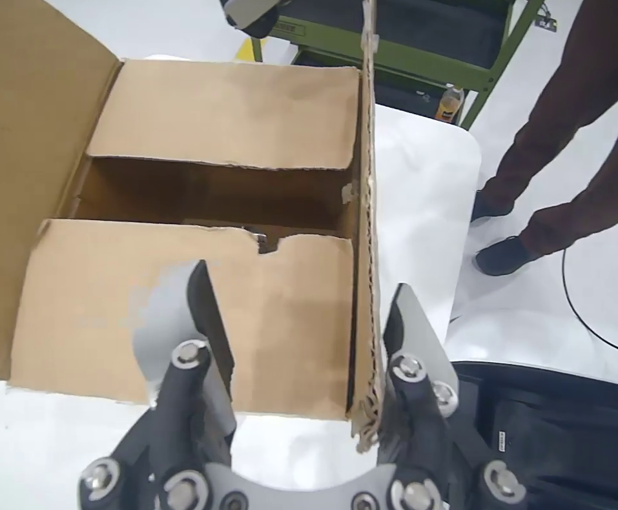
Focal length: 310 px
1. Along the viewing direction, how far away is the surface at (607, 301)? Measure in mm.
Roughly 1008 mm.
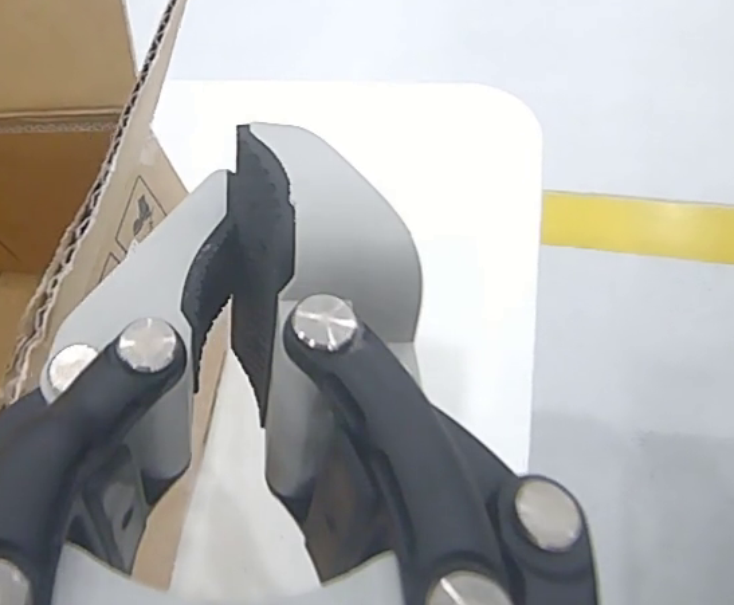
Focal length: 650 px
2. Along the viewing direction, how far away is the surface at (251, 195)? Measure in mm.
Roughly 112 mm.
